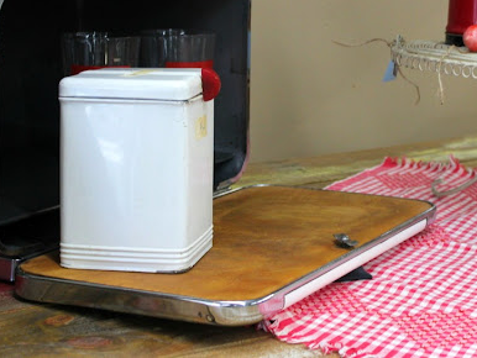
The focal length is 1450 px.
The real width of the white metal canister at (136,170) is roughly 15 cm.
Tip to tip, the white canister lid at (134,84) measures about 14 cm.
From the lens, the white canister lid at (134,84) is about 145 cm away.
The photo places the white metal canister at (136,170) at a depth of 145 cm.
